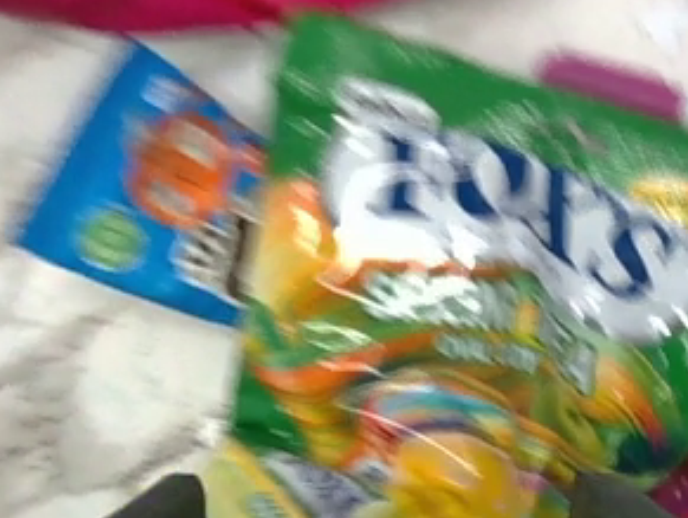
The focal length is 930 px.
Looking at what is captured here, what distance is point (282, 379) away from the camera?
0.749 ft

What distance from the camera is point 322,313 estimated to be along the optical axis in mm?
224

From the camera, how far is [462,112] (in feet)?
0.735

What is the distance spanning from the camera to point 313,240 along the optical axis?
0.227 meters

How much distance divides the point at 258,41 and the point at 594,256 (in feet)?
0.469

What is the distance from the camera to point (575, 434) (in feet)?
0.649

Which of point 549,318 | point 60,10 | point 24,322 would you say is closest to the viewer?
point 549,318

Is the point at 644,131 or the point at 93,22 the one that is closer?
the point at 644,131

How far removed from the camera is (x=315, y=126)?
0.232 metres

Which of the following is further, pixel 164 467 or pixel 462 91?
pixel 164 467

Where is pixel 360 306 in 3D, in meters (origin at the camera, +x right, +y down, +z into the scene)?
(0.004, 0.011, 0.221)

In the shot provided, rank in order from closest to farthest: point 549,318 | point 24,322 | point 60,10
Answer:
point 549,318, point 60,10, point 24,322

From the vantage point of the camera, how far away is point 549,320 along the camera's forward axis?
0.671 ft

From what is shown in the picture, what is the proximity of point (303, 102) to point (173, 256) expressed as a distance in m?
0.058

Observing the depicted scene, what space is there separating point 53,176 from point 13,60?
0.083 m

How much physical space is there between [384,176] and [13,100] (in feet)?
0.518

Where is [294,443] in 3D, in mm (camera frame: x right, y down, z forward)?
(-12, 45, 224)

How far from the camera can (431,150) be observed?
0.727 feet

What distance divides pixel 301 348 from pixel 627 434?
80 mm

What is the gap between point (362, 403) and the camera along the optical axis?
8.55 inches

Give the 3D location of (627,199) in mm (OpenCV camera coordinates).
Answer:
(65, -13, 211)

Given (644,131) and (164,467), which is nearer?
(644,131)
